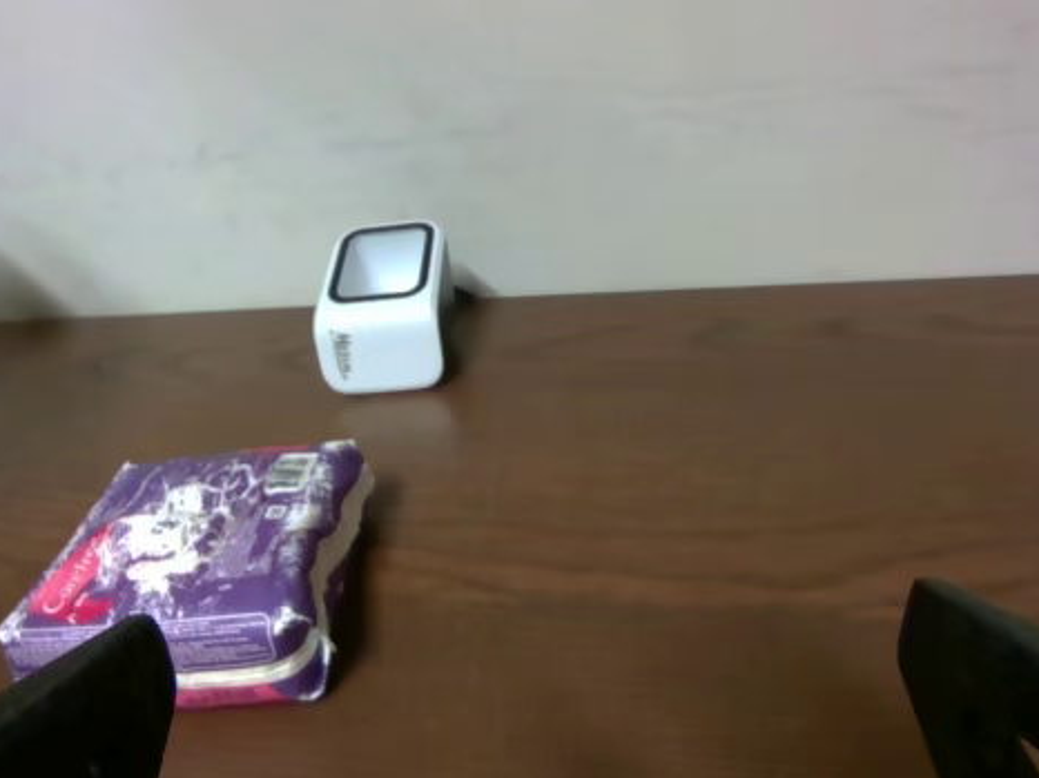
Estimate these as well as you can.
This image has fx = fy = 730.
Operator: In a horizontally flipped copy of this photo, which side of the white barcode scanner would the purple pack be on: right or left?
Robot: right
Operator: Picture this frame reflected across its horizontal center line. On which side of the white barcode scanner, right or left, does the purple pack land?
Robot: left
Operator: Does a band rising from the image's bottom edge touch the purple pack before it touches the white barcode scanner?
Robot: yes
